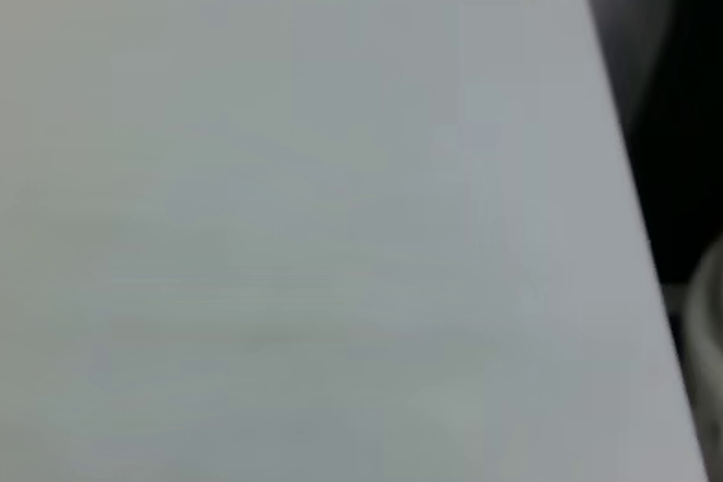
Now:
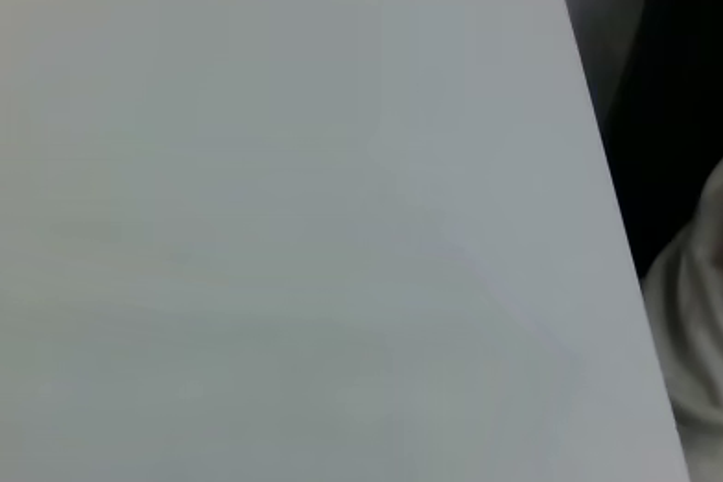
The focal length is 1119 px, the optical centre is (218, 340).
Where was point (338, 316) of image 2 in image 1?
[354, 322]
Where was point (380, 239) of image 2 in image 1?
[398, 245]
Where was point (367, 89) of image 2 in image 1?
[388, 95]
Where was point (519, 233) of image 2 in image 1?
[538, 241]
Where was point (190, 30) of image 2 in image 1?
[212, 35]
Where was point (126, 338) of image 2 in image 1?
[142, 341]
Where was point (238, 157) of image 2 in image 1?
[257, 162]
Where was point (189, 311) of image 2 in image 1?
[205, 314]
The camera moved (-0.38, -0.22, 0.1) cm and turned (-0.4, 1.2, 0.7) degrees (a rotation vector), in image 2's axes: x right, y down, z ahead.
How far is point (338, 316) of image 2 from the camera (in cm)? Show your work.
Same point in image 1: (354, 322)
Lens distortion: small
Without the rotation = (354, 322) rotated by (0.4, -1.2, -0.7) degrees = (330, 313)
Disparity in x = 330 - 338 = -8 px, too small to triangulate
Depth by eye ≈ 55.6 cm
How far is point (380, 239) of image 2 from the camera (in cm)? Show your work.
Same point in image 1: (398, 245)
Lens distortion: small
Without the rotation = (398, 245) rotated by (0.4, -1.2, -0.7) degrees = (373, 235)
Disparity in x = 373 - 380 = -7 px, too small to triangulate
Depth by eye ≈ 58.2 cm
